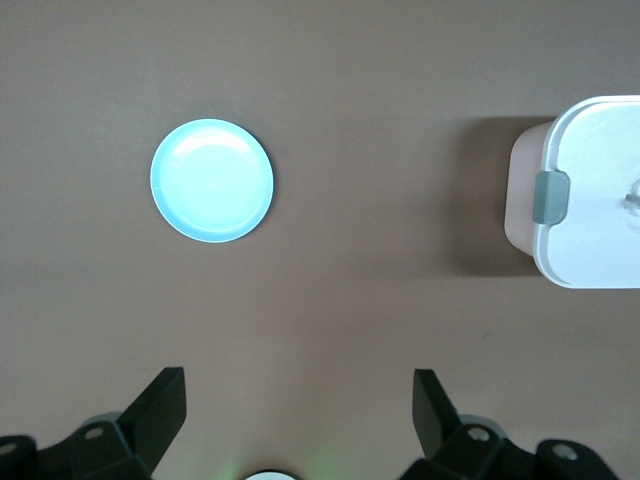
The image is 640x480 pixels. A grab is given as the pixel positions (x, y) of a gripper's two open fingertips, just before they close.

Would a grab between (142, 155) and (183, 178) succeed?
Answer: Yes

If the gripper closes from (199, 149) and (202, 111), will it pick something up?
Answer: Yes

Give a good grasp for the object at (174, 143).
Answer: [[198, 114], [203, 146]]

